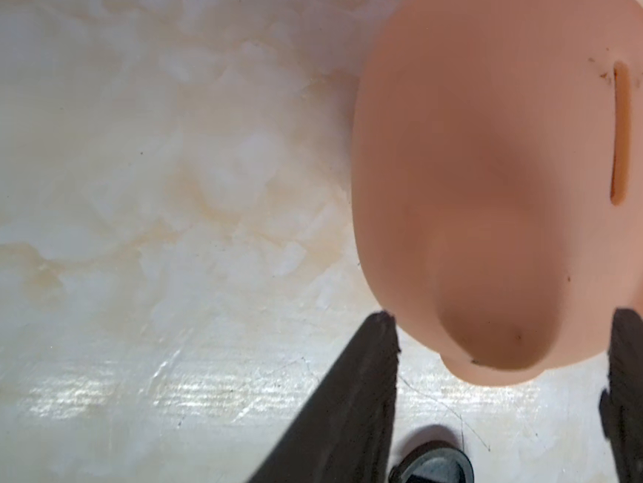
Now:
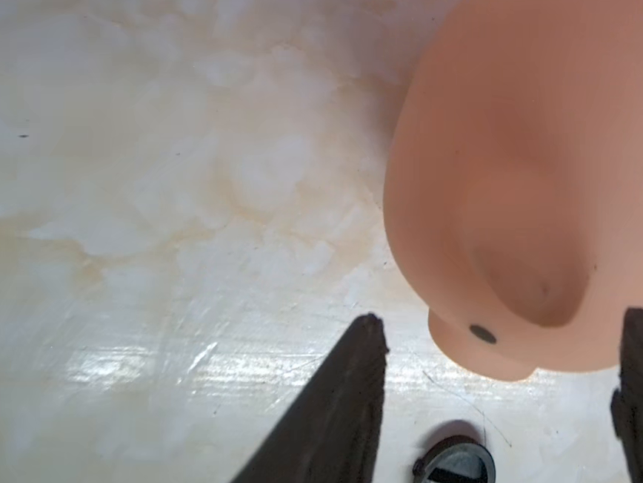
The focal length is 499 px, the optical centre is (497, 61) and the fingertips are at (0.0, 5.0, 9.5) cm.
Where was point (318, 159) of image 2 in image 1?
[289, 157]
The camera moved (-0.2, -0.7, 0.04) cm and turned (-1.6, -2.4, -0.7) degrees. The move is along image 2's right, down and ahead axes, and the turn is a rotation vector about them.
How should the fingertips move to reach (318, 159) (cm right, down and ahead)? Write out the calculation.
Same point in image 1: (289, 157)
Lens distortion: small
Corrected for the turn = (289, 157) rotated by (1.6, 2.4, 0.7) degrees = (313, 139)
Parallax in y = 139 − 159 = -20 px
Pixels from centre = 139 − 61 = 78 px
Depth = (focal length × move down − pixels from centre × move ahead) ÷ parallax = (499 × (-0.7) − 78 × 0.04) ÷ (-20) = (-349.3 − 3.12) ÷ (-20) = -352.42 ÷ (-20) = 17.6 cm
Right of the camera ≈ -6.3 cm
Down from the camera ≈ 3.2 cm
Offset = (right, down, depth) − fingertips = (-6.3, 3.2, 17.6) − (0.0, 5.0, 9.5) = (-6.3, -1.8, 8.1) cm
Would the fingertips close on that exact spot? no
